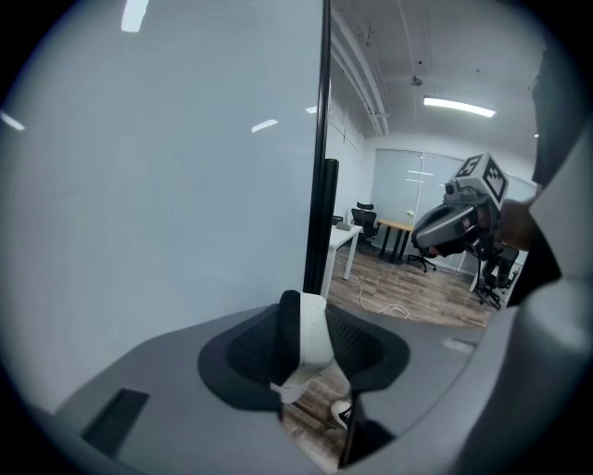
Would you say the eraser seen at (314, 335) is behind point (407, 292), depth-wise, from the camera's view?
No.
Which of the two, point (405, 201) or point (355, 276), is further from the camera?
Point (405, 201).
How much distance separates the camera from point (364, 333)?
64 millimeters.
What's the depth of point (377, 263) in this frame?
2285 millimeters.
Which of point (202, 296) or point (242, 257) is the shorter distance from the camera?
Point (202, 296).
